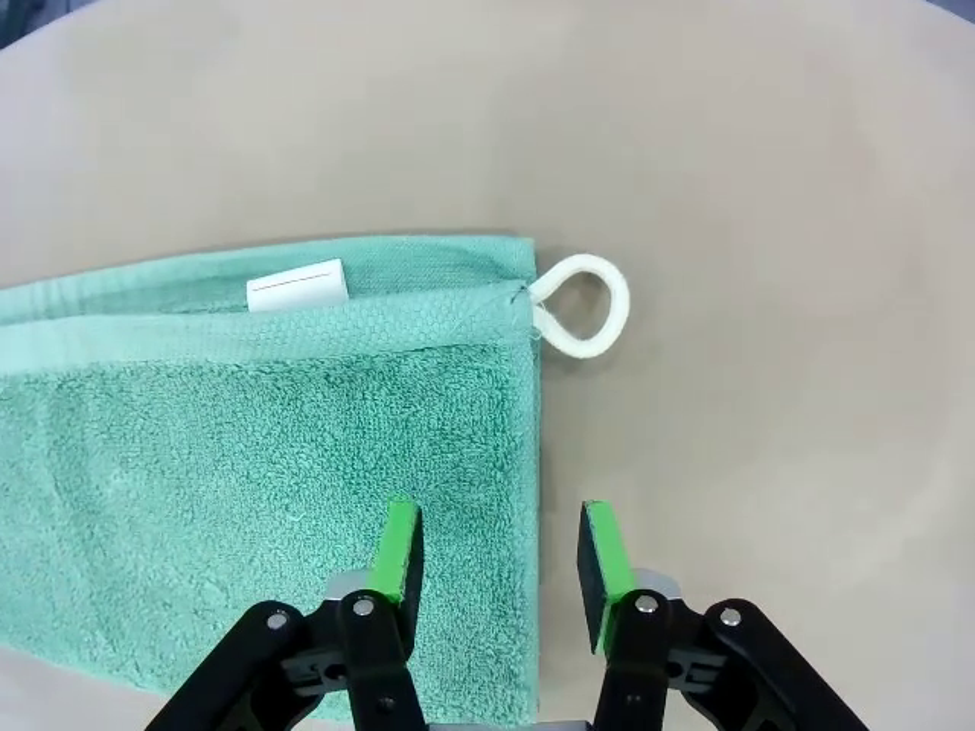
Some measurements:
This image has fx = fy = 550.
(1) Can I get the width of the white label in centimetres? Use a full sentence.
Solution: The real-world width of the white label is close to 1.2 centimetres.
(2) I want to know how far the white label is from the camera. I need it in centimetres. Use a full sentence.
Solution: The camera depth at the white label is 15.8 centimetres.
